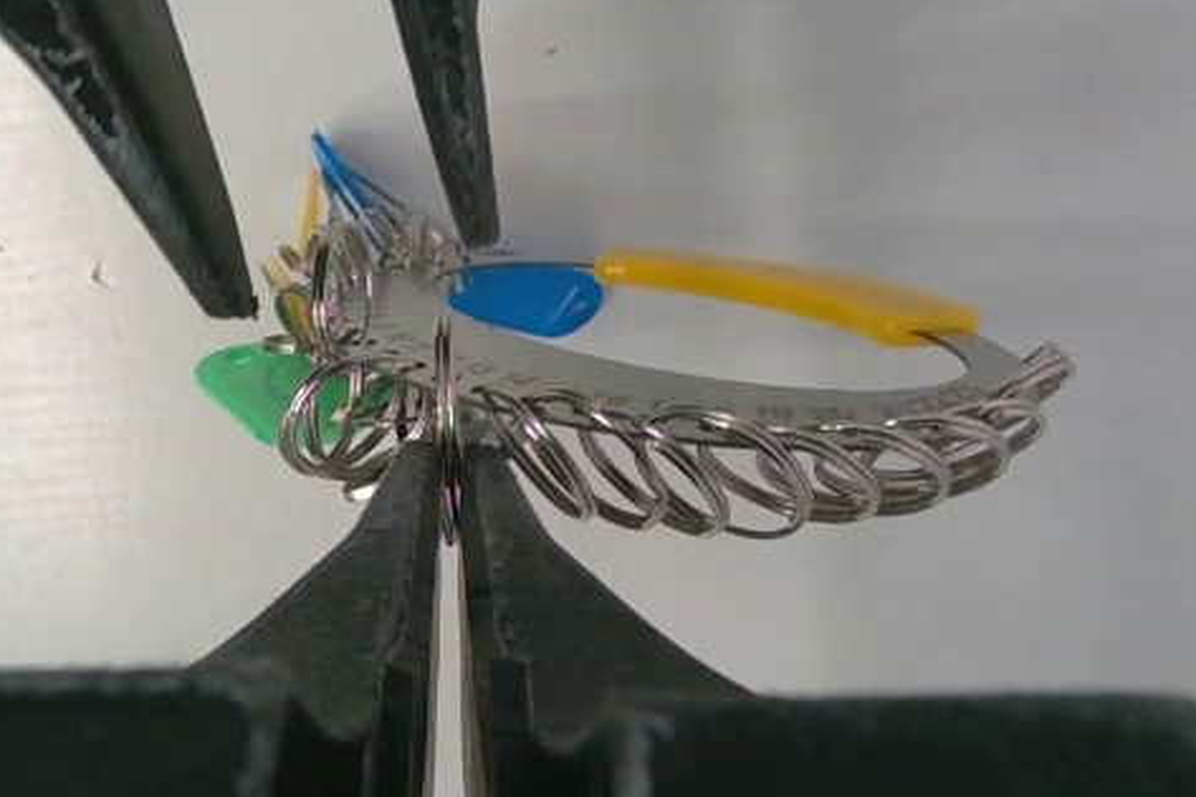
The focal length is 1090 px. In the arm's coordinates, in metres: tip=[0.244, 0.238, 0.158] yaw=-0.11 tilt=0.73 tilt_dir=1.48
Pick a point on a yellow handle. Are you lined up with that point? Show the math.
Yellow handle: pixel (747, 279)
Going straight down, the gripper lands at: (459, 309)
Offset right in the image ≈ 0.079 m
Offset up in the image ≈ 0.009 m
Image right, in the arm's axes = (cos(yaw), sin(yaw)) = (cos(-0.11), sin(-0.11)) = (0.994, -0.110)
Image up, in the arm's axes = (-sin(yaw), cos(yaw)) = (0.110, 0.994)
Move = offset right × image right + offset up × image up = 0.079 × (0.994, -0.110) + 0.009 × (0.110, 0.994) = (0.080, 0.000) m
New position = tip + move = (0.244, 0.238) + (0.080, 0.000) = (0.324, 0.238) m
Length of the move = √(0.080² + 0.000²) = 0.080 m
Lined up (within 0.02 m)? 0.080 ≥ 0.02, so no
